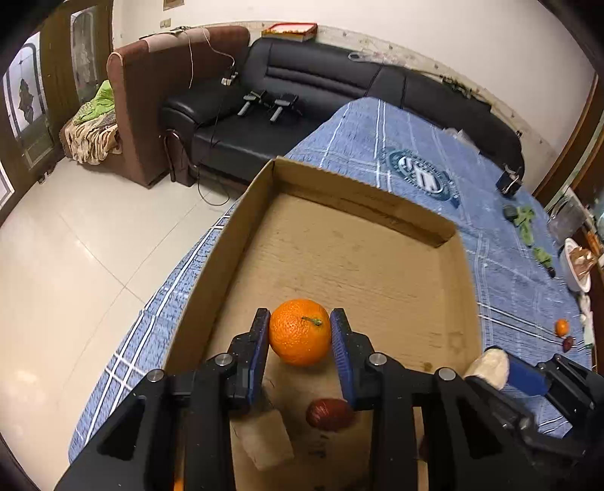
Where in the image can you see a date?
(567, 343)

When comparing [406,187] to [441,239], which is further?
[406,187]

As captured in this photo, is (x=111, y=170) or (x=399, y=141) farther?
(x=111, y=170)

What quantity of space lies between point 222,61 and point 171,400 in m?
1.616

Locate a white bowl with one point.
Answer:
(575, 264)

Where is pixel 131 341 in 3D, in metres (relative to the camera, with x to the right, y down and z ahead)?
(-0.125, 0.064, 0.128)

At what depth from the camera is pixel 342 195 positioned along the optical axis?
0.211 m

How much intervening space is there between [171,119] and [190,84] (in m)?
0.273

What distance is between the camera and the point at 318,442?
11.0cm

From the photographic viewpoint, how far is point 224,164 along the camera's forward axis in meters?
0.995

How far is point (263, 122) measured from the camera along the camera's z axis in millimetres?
1026

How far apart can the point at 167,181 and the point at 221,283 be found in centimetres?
148.7

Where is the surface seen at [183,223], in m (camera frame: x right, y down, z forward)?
(-0.630, -0.163, 1.132)

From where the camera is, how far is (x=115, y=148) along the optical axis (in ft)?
3.213

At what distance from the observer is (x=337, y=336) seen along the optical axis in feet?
0.328

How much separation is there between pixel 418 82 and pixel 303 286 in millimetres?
1327

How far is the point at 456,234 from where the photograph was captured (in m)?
0.203

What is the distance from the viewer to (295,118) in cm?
108.9

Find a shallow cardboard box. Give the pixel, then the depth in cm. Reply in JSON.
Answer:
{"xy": [359, 188], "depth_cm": 20.4}

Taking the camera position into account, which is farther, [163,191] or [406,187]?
[163,191]
